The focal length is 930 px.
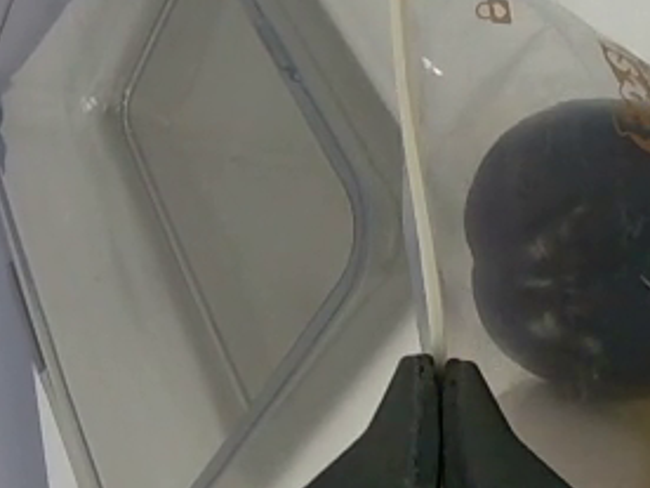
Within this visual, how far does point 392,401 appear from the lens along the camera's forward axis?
4.79 inches

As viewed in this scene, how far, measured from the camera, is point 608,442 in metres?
0.162

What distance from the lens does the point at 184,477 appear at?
583 mm

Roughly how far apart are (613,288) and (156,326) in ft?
1.724

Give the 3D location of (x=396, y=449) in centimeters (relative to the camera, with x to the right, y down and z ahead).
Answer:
(0.8, 2.3, 10.3)

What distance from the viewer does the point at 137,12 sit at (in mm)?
706

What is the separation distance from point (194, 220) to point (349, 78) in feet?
0.591

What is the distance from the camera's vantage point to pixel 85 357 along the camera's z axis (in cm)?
62.4

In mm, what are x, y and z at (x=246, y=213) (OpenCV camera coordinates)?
(-48, -19, 597)

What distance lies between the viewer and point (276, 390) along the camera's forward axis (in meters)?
0.418

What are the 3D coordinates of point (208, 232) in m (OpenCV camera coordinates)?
(-0.076, -0.008, 0.633)

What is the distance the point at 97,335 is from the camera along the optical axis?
25.27 inches

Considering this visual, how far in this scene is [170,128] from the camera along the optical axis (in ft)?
2.222

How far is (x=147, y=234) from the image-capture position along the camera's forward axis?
2.272 feet

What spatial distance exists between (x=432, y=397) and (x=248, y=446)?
335 mm
